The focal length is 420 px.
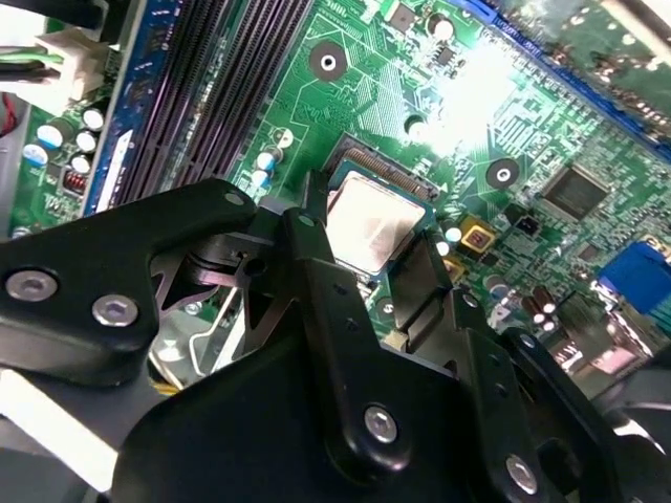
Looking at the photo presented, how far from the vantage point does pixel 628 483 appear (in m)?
0.084

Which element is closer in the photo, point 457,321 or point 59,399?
point 59,399

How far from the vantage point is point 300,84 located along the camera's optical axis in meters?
0.137

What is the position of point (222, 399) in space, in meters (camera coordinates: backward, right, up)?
(-0.062, -0.017, -0.023)

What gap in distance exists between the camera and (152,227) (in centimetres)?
8.4

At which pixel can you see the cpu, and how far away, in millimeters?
(372, 222), 148 millimeters

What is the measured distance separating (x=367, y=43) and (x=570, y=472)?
12.9cm

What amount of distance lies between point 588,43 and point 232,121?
0.338 ft

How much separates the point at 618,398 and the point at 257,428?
0.448 ft

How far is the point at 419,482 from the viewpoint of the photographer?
6.4 centimetres

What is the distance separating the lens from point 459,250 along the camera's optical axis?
17.0 centimetres

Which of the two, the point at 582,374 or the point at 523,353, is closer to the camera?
the point at 523,353

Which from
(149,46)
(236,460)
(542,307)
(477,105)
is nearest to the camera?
(236,460)

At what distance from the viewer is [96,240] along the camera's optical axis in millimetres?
75

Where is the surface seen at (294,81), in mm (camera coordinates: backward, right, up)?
(-136, -13, 55)

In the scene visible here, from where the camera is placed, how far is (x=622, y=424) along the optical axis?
14.0 cm

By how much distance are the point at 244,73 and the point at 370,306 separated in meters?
0.109

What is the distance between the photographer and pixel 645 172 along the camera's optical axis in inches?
6.04
